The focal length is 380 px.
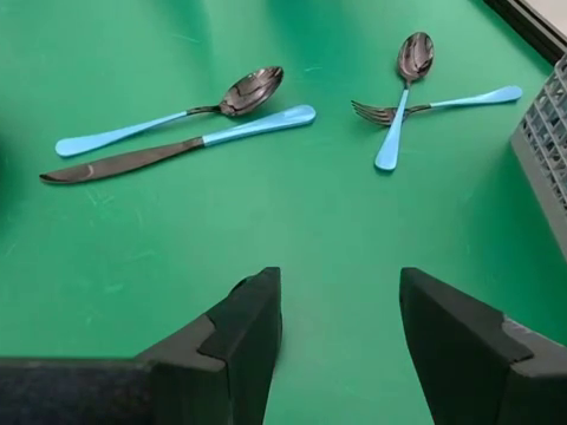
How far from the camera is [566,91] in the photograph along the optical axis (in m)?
0.25

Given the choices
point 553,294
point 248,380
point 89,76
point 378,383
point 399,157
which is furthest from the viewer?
point 89,76

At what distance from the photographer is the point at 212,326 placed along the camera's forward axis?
6.9cm

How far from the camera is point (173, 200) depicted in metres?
0.30

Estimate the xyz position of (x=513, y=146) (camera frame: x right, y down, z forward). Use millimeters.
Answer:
(200, -57, 320)

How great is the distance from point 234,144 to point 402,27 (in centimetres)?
24.2

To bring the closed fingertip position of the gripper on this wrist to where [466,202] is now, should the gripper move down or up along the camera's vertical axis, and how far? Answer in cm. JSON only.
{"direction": "up", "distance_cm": 2.7}

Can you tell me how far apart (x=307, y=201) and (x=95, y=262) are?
158mm

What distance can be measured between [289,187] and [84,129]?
0.19 meters

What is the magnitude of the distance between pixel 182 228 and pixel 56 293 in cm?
9.1

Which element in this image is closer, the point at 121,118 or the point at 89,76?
the point at 121,118

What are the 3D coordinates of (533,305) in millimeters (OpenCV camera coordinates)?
(169, 63, 247)

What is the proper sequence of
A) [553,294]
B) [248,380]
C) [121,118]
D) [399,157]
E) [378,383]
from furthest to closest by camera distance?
[121,118] → [399,157] → [553,294] → [378,383] → [248,380]

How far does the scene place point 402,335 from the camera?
23.9cm

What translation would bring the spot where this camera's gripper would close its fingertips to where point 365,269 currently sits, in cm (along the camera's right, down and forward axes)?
(4.1, 2.1, 15.6)

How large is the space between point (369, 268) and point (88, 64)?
0.34m

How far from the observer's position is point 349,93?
360 mm

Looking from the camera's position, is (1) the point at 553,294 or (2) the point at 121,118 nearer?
(1) the point at 553,294

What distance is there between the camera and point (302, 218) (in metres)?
0.29

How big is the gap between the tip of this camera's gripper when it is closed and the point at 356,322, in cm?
15.0

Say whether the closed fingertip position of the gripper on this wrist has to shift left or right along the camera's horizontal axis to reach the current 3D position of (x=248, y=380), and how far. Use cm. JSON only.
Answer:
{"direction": "left", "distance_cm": 2.3}

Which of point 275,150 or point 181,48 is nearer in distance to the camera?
point 275,150

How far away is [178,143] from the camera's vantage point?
32.7 centimetres

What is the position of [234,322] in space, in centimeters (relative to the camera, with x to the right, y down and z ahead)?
(-0.9, 2.0, 7.1)

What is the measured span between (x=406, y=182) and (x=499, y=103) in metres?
0.14

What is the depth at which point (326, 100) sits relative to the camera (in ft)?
1.16

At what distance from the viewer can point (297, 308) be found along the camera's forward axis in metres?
0.25
